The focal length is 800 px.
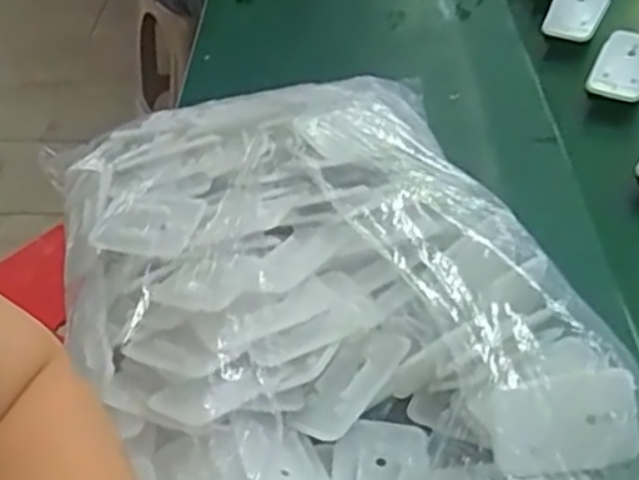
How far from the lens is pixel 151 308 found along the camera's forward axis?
0.416 metres

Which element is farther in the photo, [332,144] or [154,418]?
[332,144]

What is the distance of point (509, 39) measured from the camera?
0.714 metres

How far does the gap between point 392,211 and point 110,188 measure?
0.178 meters

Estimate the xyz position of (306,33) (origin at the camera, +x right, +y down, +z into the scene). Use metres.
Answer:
(-0.018, -0.253, 0.995)

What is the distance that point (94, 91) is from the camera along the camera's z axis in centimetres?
204.6

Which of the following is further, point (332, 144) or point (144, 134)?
point (144, 134)

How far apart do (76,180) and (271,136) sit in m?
0.128

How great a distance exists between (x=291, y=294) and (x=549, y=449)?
137 millimetres

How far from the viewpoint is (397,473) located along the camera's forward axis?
381 mm

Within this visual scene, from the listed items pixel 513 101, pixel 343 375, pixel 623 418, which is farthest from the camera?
pixel 513 101

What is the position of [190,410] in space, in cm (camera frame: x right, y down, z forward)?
(-6.0, 7.9, 36.1)

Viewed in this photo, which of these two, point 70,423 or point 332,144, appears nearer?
point 70,423

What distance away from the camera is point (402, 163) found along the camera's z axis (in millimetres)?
446

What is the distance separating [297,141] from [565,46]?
34.7 cm

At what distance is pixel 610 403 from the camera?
367mm

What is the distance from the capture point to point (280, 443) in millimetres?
376

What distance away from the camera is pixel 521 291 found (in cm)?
39.3

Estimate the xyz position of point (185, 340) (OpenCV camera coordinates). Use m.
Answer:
(-0.066, 0.050, 0.388)

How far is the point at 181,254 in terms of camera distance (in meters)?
0.418

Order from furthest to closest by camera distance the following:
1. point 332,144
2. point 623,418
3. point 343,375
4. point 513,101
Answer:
point 513,101, point 332,144, point 343,375, point 623,418

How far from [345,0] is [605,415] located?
0.635m

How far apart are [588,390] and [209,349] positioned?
6.92 inches
